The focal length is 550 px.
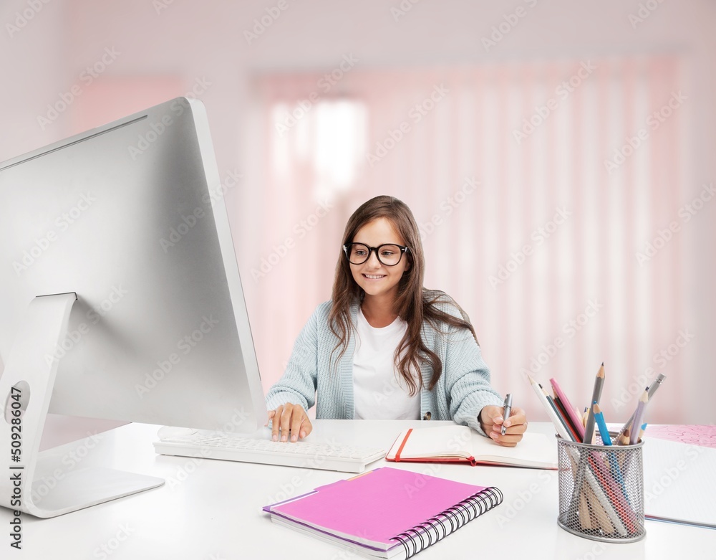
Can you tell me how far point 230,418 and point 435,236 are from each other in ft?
8.05

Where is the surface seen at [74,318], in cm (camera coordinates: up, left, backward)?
(-5, 39, -74)

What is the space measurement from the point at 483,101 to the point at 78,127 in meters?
2.36

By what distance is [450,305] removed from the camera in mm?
1660

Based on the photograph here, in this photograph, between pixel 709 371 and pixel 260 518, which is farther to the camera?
pixel 709 371

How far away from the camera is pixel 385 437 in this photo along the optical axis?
1097 millimetres

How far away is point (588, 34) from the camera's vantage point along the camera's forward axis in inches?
114

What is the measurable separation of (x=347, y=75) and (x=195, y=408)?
2.71 metres

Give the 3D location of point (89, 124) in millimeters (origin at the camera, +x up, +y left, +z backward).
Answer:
(922, 1591, -3246)

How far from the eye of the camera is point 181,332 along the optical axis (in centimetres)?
65

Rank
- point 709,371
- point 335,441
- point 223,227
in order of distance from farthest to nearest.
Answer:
point 709,371 → point 335,441 → point 223,227

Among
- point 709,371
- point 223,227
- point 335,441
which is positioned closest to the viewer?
point 223,227

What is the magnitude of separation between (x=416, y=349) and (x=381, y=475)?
736 millimetres

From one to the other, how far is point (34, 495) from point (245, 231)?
2461 millimetres

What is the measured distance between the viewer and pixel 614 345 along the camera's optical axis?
2.90 m

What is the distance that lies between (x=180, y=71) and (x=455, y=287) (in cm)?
200

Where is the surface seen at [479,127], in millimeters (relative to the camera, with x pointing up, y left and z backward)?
(827, -661, -2980)

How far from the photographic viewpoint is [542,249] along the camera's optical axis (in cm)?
294

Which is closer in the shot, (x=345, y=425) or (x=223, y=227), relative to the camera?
(x=223, y=227)

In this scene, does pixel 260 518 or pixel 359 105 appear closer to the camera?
pixel 260 518

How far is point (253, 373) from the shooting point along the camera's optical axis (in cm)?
63

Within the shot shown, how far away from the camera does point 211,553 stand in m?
0.59

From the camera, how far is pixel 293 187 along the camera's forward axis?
123 inches
